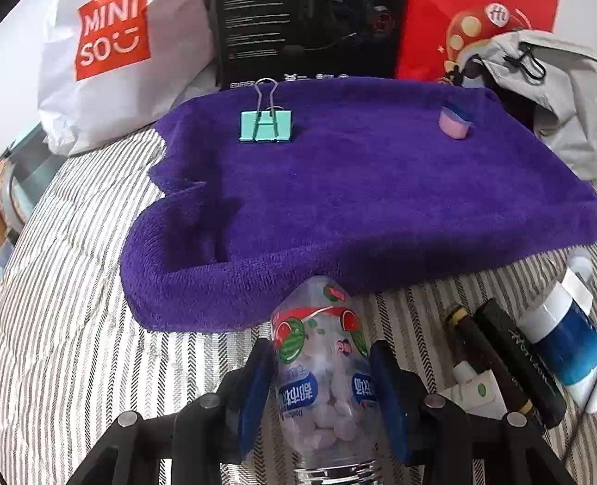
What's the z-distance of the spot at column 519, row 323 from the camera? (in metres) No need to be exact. Maybe 0.11 metres.
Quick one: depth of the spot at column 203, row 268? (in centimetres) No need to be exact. That's 11 centimetres.
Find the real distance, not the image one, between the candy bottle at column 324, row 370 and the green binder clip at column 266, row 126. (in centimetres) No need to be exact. Best guess: 19 centimetres.
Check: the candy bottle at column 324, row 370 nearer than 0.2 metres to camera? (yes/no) yes
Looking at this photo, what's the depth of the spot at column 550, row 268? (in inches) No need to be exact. I'd estimate 6 inches.
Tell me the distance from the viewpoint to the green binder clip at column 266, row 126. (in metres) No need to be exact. The depth is 0.22 metres.
